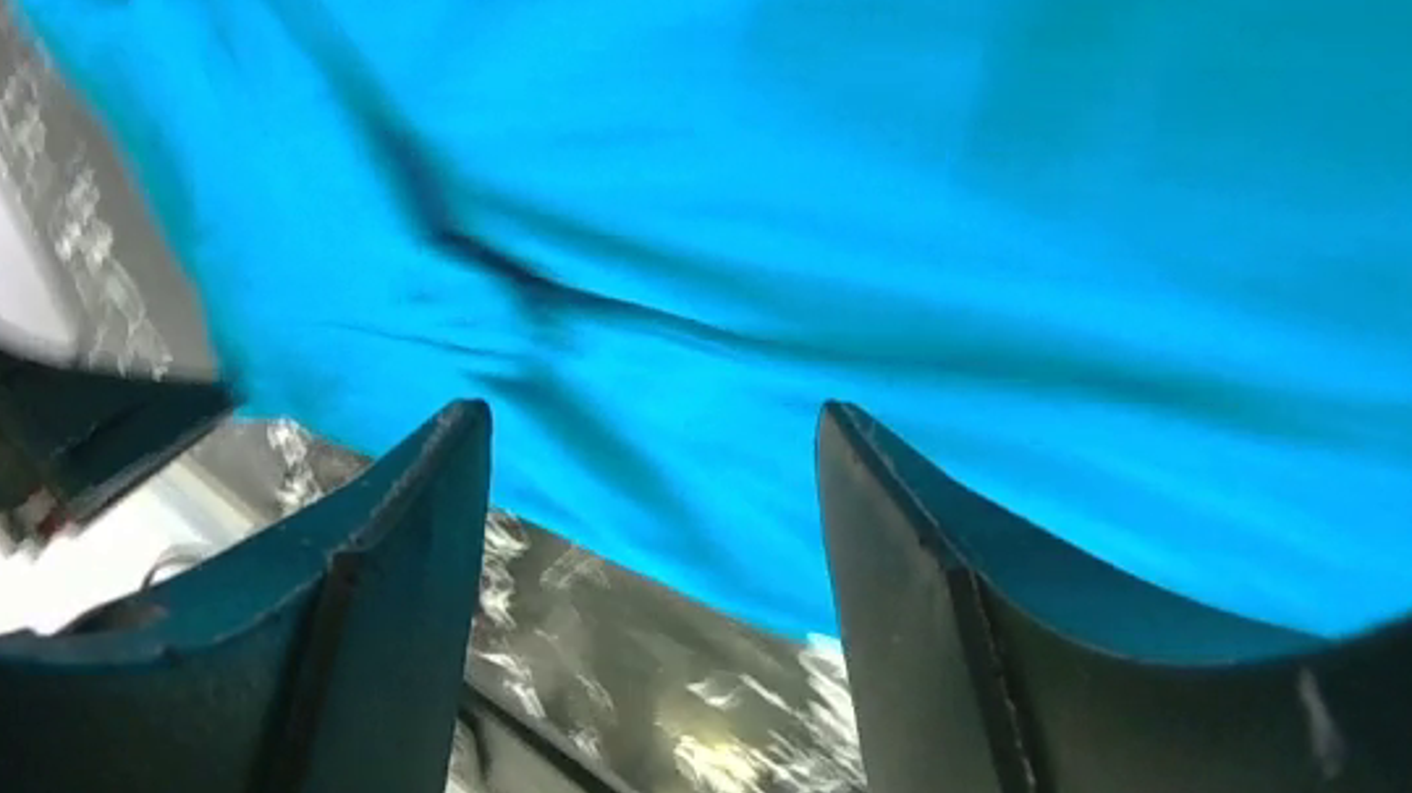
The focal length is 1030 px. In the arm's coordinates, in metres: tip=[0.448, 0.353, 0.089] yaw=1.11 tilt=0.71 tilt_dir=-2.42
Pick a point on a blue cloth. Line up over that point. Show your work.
Blue cloth: at (863, 95)
Where the gripper would land: (893, 212)
Gap right in the image ≈ -0.009 m
Gap up in the image ≈ 0.022 m
Image right, in the arm's axes = (cos(yaw), sin(yaw)) = (cos(1.11), sin(1.11)) = (0.445, 0.896)
Image up, in the arm's axes = (-sin(yaw), cos(yaw)) = (-0.896, 0.445)
Move = gap right × image right + gap up × image up = -0.009 × (0.445, 0.896) + 0.022 × (-0.896, 0.445) = (-0.024, 0.002) m
Target = tip + move = (0.448, 0.353) + (-0.024, 0.002) = (0.424, 0.355) m
Length of the move = √((-0.024)² + 0.002²) = 0.024 m
Lined up to begin with (within 0.02 m)? 0.024 ≥ 0.02, so no
